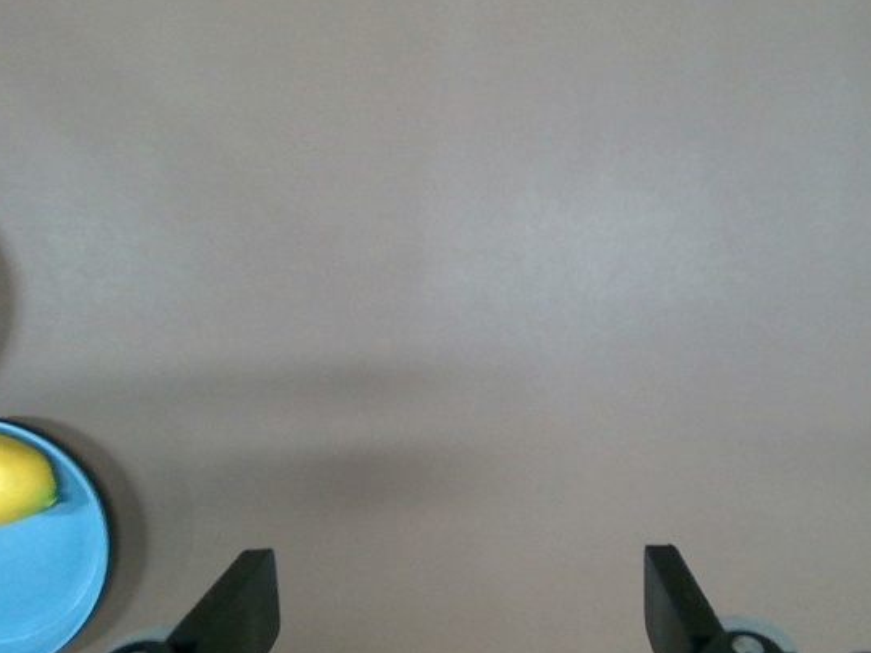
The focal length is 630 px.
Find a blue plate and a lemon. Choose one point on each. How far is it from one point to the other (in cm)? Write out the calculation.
Blue plate: pixel (58, 584), depth ≈ 48.6 cm
Lemon: pixel (12, 478), depth ≈ 44.9 cm
Offset in the image plane ≈ 9.3 cm
Depth offset = 48.6 - 44.9 = 3.7 cm
Straight-line distance = √(offset in the image plane² + depth offset²) = √(9.3² + 3.7²) = 10.0 cm
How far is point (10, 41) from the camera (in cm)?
47.5
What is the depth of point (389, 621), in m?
0.507
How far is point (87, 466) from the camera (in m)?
0.494
